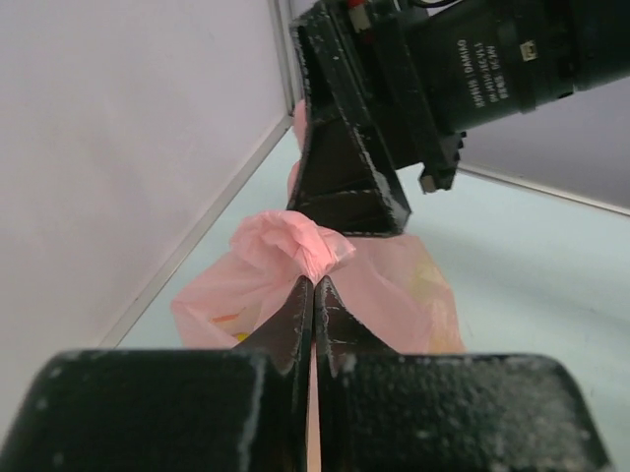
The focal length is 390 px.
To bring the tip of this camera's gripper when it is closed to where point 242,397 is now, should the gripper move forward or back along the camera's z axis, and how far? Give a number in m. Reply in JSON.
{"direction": "back", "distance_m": 0.117}

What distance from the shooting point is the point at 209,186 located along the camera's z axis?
2.034ft

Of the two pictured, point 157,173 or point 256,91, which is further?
point 256,91

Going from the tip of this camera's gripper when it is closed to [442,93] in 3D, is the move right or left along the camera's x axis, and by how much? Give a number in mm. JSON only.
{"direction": "right", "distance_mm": 54}

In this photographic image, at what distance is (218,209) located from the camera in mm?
627

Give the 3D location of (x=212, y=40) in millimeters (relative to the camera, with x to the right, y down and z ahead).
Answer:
(-146, -268, 526)

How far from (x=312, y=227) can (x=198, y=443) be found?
123mm

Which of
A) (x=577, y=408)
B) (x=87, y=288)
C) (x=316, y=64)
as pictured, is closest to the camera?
(x=577, y=408)

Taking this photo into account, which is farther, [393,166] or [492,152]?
[492,152]

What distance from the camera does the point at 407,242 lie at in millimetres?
467

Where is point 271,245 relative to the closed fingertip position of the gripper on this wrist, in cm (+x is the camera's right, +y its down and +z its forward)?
(-1.8, -1.4, 1.5)

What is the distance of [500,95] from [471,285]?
1.287 feet

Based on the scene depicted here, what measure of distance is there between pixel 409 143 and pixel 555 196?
536 millimetres

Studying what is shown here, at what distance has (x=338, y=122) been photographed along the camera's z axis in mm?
168

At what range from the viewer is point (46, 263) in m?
0.411

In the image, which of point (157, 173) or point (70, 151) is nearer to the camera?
point (70, 151)

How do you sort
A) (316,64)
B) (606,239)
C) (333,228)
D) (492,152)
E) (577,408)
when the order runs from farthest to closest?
(492,152) → (606,239) → (333,228) → (316,64) → (577,408)

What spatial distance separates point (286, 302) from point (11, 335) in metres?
0.433

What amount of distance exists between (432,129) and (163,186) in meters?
0.454

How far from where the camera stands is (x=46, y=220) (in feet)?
1.300

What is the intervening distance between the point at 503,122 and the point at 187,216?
51.8 centimetres

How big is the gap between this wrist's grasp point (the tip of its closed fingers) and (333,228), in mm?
55

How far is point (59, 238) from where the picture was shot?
1.360ft

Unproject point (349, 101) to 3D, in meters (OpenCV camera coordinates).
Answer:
(0.012, -0.053, 0.153)

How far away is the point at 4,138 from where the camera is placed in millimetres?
338

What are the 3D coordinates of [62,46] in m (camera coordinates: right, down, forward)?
(-0.241, -0.177, 0.358)

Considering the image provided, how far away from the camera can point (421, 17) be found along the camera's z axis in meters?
0.153
